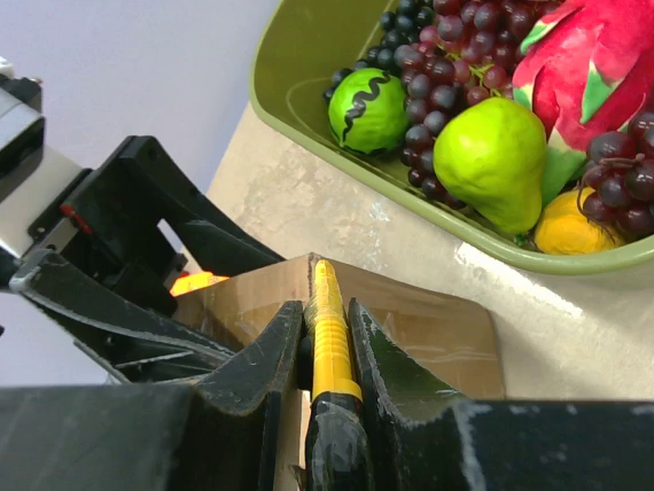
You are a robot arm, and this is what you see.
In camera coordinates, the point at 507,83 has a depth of 36.8 centimetres.
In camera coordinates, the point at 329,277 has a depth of 16.2 centimetres.
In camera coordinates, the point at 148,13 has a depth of 61.7 centimetres.
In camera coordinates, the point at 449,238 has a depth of 42.7 centimetres.
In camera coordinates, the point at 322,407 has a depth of 8.4 centimetres.
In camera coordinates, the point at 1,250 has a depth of 25.7 centimetres.
